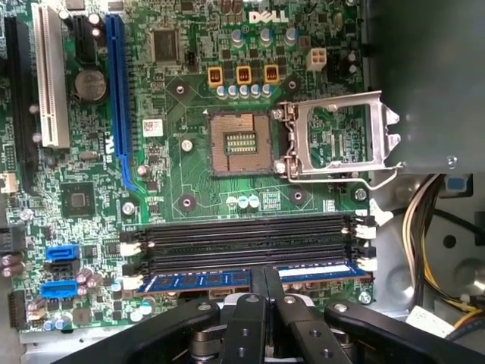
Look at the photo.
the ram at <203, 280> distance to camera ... 18 cm.
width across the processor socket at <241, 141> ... 4 cm.
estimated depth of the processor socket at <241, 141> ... 20 cm.
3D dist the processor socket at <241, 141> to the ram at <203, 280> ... 9 cm.
